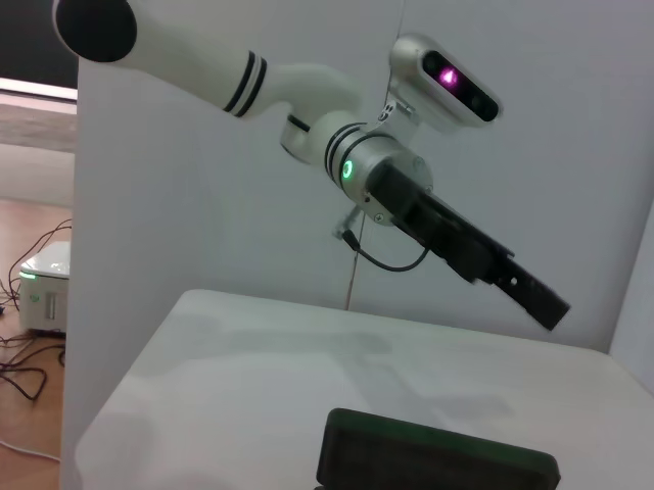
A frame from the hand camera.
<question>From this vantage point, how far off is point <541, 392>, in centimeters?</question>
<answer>71.3 cm.</answer>
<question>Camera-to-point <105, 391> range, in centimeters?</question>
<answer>91.0 cm.</answer>
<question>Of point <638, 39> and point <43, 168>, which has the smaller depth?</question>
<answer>Point <638, 39>.</answer>
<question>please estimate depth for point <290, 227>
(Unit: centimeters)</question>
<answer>83.6 cm.</answer>
